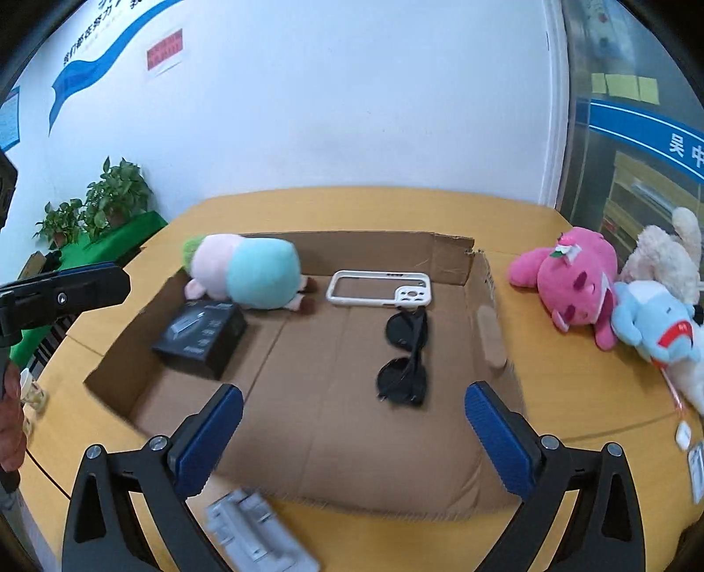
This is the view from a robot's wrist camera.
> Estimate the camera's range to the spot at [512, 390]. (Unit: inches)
Approx. 7.6 inches.
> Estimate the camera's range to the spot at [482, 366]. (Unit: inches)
Approx. 10.6 inches.
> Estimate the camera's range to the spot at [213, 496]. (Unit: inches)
Approx. 7.6 inches.
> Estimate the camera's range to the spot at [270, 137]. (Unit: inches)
Approx. 30.0 inches.
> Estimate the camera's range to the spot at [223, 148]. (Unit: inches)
Approx. 31.5 inches.
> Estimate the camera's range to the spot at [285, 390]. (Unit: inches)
Approx. 11.2 inches.
